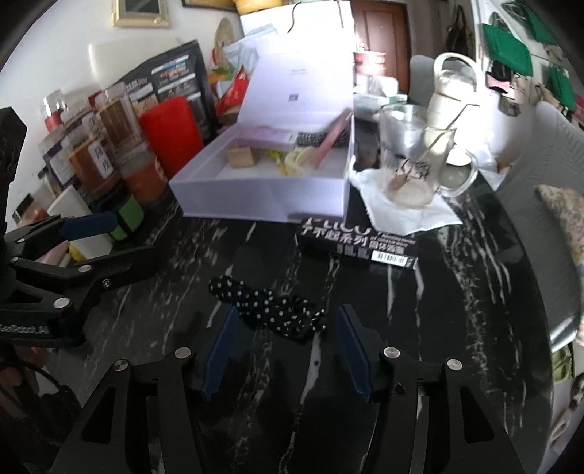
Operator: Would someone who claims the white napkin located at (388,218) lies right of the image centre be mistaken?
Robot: no
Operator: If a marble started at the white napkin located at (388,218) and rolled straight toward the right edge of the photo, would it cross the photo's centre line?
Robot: no
